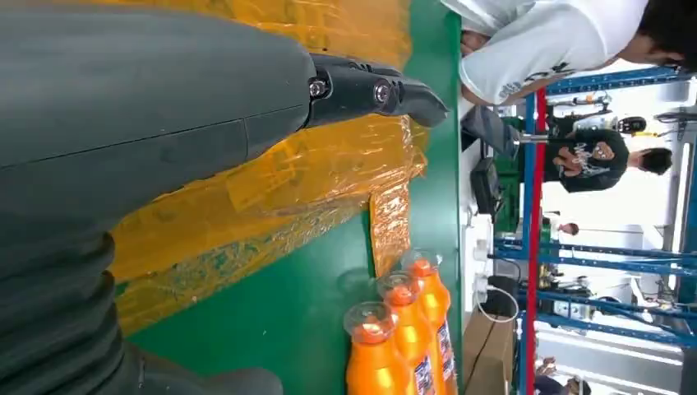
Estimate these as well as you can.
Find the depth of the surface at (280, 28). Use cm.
Approximately 29 cm.
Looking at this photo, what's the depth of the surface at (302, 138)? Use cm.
Approximately 32 cm.
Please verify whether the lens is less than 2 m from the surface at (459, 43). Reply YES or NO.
YES.
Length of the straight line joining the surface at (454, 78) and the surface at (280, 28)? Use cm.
Approximately 57 cm.
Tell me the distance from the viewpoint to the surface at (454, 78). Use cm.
Approximately 77 cm.
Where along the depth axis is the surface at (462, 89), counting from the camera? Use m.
Approximately 0.83 m.
